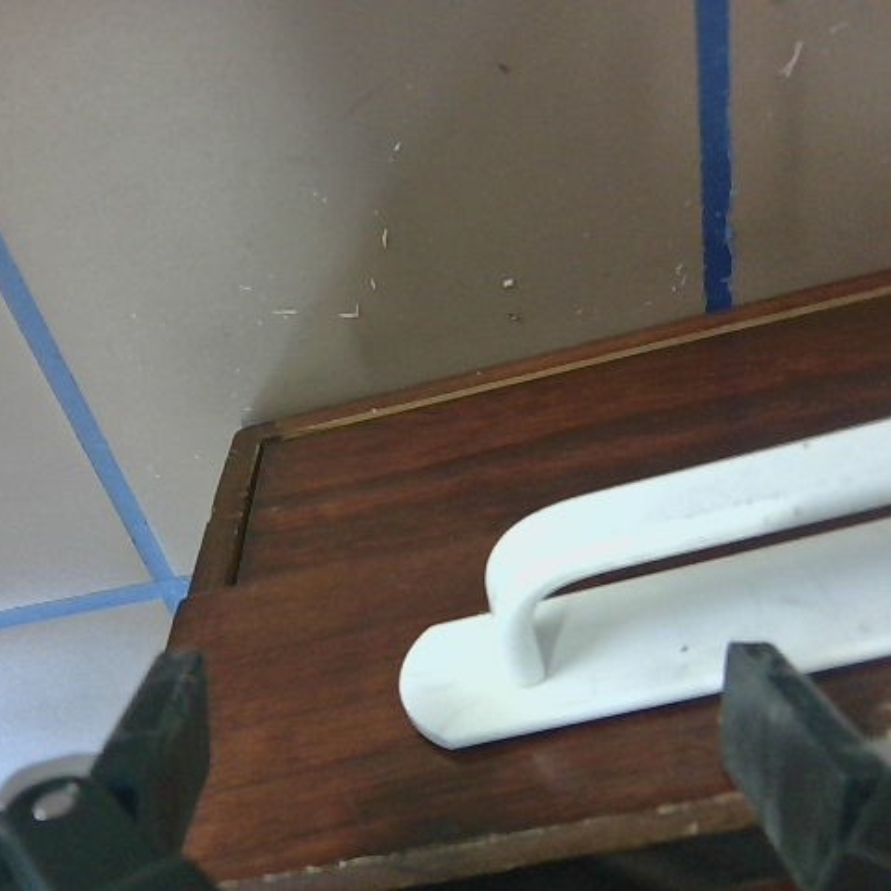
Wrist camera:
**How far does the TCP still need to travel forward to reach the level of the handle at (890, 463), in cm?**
1.8

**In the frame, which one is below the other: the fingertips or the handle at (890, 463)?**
the fingertips

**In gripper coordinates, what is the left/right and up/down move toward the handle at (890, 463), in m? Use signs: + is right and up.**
[0.083, 0.032]

